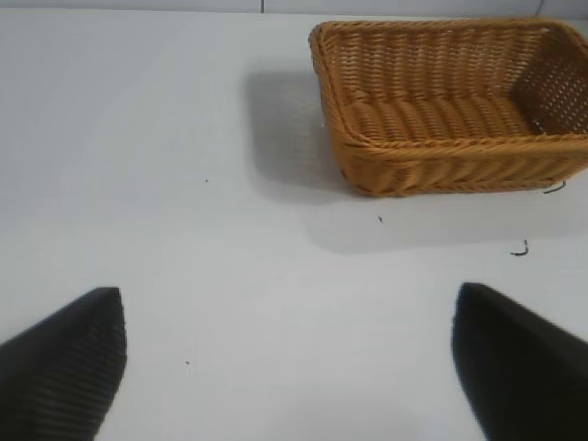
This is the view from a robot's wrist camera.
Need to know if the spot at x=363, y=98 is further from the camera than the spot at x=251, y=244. yes
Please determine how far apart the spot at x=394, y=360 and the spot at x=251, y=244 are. approximately 5.9 in
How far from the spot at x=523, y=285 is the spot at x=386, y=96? approximately 9.6 in
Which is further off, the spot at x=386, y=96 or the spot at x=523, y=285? the spot at x=386, y=96
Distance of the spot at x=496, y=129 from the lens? approximately 21.2 in
